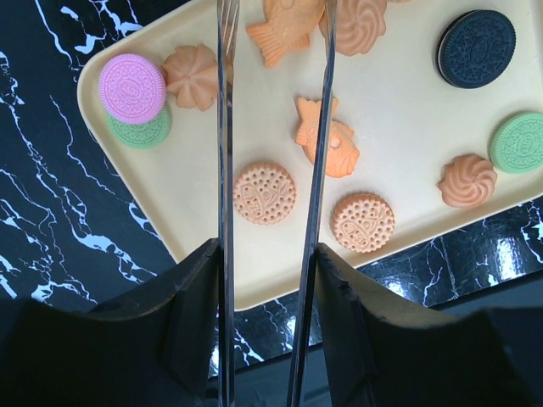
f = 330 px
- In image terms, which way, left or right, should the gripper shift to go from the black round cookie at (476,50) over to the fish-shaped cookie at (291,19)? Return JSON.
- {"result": "left"}
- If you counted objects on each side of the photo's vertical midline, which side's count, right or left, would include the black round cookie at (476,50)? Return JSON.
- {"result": "right"}
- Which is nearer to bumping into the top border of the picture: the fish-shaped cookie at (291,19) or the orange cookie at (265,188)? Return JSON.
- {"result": "the fish-shaped cookie"}
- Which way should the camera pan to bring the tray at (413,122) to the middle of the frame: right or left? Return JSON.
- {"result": "right"}
